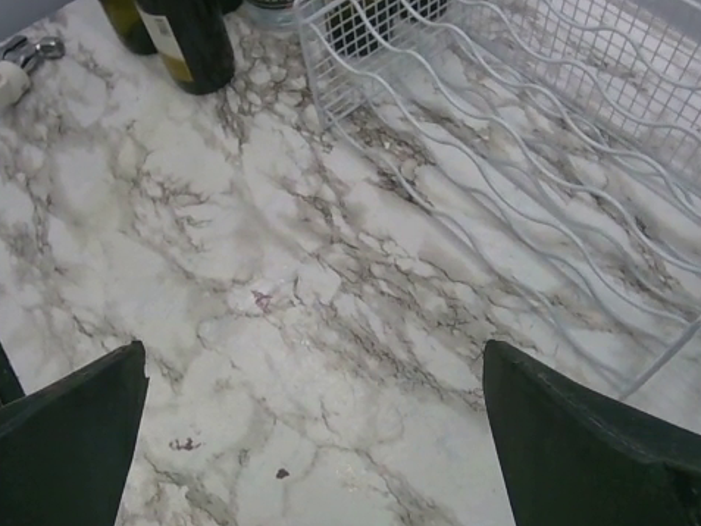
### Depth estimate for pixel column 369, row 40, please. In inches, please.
24.1 inches

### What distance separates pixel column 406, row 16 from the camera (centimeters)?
63.9 centimeters

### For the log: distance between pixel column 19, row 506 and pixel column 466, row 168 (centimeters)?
50.5 centimeters

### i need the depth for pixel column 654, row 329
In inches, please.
17.9 inches

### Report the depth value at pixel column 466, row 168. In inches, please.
21.6 inches

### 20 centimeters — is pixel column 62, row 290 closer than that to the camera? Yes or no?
no

